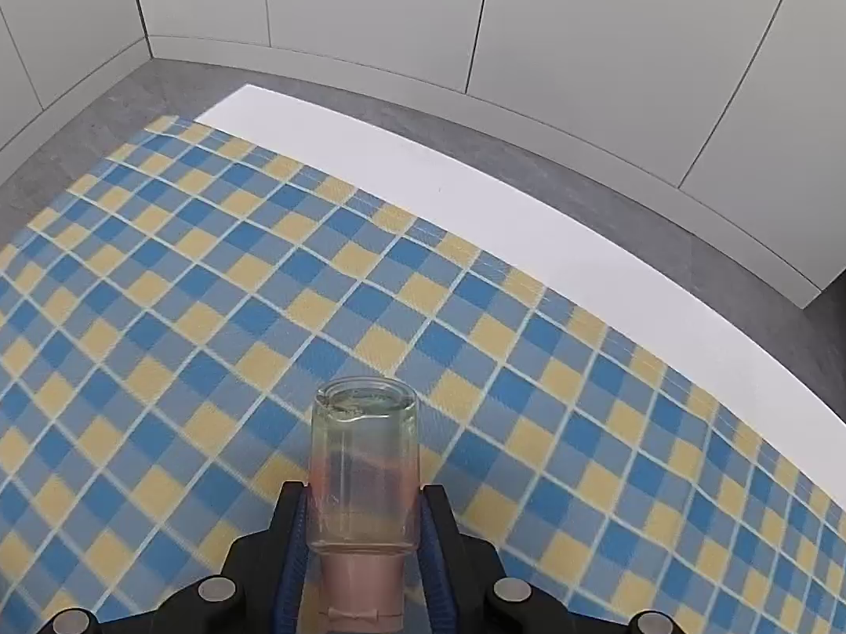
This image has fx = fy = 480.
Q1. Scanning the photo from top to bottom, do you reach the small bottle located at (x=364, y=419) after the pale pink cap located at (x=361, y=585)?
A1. no

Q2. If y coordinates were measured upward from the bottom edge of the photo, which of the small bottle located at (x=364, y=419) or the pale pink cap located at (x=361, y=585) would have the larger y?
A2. the small bottle

